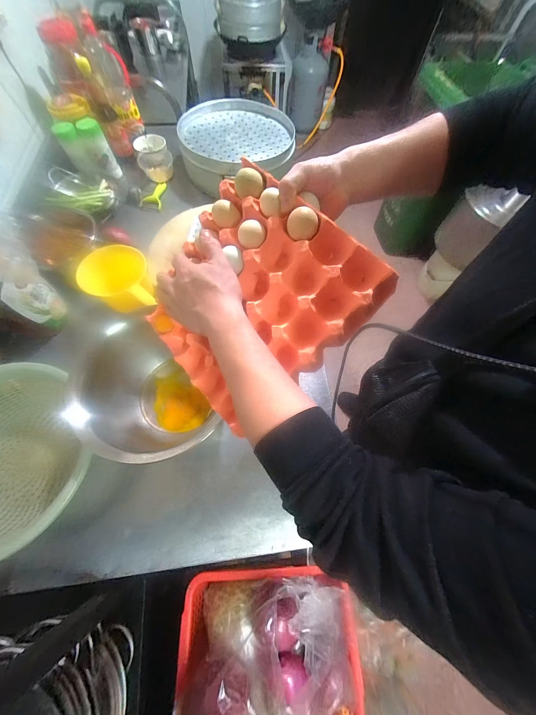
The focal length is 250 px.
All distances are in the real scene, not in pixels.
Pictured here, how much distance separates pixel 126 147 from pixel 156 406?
91.3 cm

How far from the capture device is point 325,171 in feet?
1.004

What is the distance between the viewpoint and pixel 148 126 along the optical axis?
986 mm

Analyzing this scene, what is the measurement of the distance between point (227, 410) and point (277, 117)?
117.0 centimetres

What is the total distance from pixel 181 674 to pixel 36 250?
0.919 meters

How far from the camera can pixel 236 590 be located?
495 mm

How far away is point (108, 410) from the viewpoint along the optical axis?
49.0cm

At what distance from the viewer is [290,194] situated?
1.029 ft

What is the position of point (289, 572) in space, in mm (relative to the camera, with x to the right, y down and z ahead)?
(42, 412, 484)

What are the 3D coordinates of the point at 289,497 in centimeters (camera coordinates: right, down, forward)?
(1.8, 11.4, 20.4)

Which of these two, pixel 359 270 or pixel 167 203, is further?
pixel 167 203

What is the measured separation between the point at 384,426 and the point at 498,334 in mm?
132

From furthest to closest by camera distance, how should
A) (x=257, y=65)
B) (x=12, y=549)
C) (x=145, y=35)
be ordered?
(x=257, y=65), (x=145, y=35), (x=12, y=549)

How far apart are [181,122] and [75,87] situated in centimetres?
32.2

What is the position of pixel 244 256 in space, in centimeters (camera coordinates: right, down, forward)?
(-3.1, -13.7, 32.6)

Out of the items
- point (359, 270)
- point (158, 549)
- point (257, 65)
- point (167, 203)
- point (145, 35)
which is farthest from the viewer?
point (257, 65)

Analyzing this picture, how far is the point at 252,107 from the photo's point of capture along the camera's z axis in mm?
925

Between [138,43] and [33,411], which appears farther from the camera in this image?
[138,43]

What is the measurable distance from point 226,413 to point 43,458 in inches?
18.28

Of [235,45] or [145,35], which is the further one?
[235,45]

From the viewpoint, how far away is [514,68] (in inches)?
57.78

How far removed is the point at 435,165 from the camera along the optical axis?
32.8 centimetres

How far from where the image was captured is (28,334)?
1.968 feet
